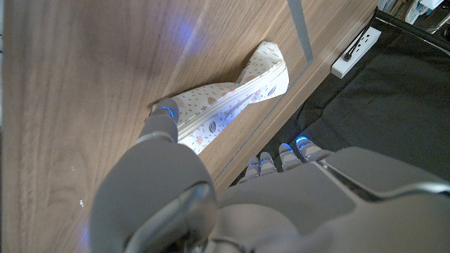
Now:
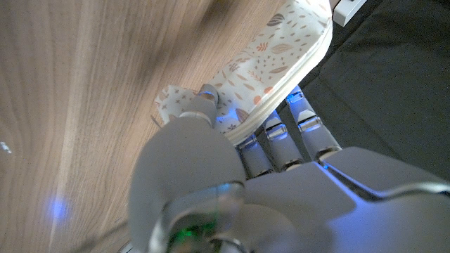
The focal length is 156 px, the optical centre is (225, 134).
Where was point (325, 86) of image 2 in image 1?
[329, 126]
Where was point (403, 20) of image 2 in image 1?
[395, 73]
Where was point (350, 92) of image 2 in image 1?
[354, 132]
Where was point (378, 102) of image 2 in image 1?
[381, 142]
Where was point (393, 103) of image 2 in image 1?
[396, 144]
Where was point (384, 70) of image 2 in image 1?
[384, 115]
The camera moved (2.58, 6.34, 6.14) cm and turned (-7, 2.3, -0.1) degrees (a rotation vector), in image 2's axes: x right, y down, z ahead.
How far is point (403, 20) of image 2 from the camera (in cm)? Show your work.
In image 1: (395, 73)
Lens distortion: small, but non-square pixels can throw off triangulation
Depth ≈ 48.5 cm
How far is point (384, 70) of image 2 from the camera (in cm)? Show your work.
In image 1: (384, 115)
Lens distortion: small, but non-square pixels can throw off triangulation
Depth ≈ 53.5 cm
